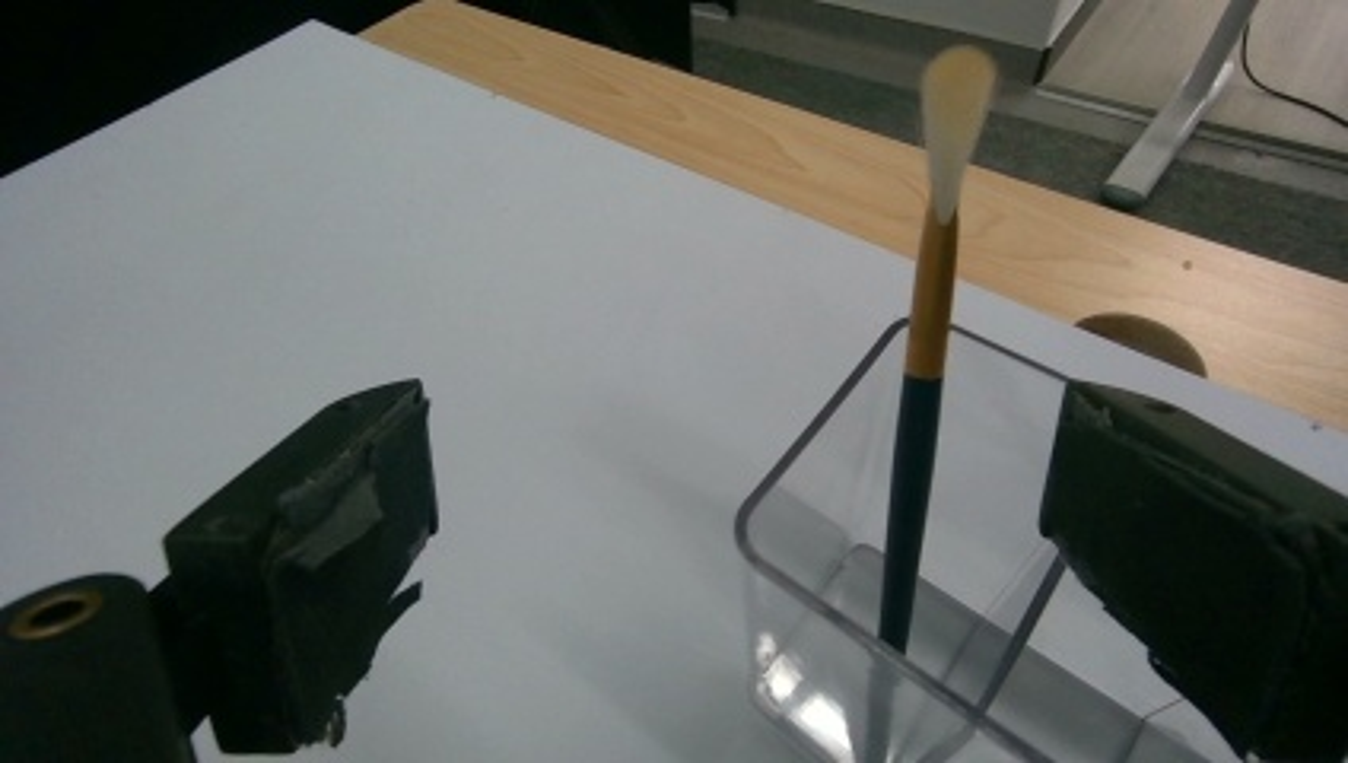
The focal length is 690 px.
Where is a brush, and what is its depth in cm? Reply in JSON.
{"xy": [961, 71], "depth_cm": 10.8}
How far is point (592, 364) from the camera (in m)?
0.268
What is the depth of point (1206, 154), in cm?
127.6
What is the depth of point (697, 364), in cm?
26.3
